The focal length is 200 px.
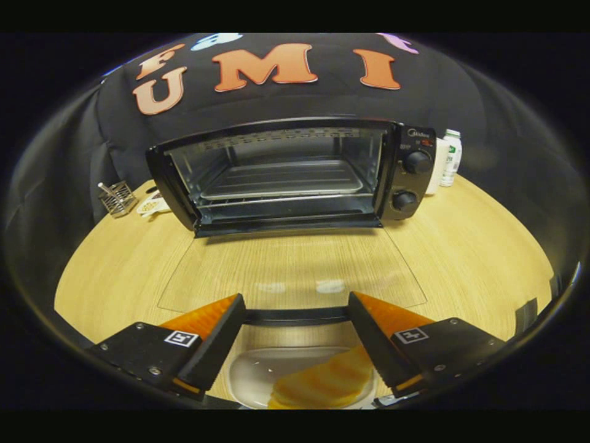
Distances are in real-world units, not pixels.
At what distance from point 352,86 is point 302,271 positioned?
0.744 meters

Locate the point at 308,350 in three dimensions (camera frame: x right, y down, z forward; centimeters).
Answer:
(1.2, 13.0, 14.3)

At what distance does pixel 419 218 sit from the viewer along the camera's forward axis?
0.303m

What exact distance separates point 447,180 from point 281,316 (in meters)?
0.511

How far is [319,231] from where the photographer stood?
0.986 feet

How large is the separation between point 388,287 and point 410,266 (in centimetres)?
5.1

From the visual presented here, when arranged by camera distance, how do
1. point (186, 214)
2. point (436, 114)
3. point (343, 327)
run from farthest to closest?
point (436, 114)
point (186, 214)
point (343, 327)

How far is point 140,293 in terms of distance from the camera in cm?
21.3

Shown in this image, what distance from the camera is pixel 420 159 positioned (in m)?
0.190

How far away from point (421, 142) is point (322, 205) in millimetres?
164

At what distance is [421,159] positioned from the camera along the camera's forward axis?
0.189 metres

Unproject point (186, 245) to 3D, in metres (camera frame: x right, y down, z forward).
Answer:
(-0.181, 0.045, 0.300)

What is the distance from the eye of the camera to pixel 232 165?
405 millimetres

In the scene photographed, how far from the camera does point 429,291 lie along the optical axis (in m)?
0.184

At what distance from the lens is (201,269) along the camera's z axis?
253 millimetres

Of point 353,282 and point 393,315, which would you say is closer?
point 393,315

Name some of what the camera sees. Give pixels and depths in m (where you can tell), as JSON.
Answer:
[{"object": "toaster oven", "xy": [291, 175], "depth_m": 0.329}, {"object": "small wire basket", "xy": [117, 198]}, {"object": "white plate", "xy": [251, 375]}, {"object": "food", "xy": [324, 384]}, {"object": "counter", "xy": [481, 252]}, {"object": "white bottle", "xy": [450, 157]}]
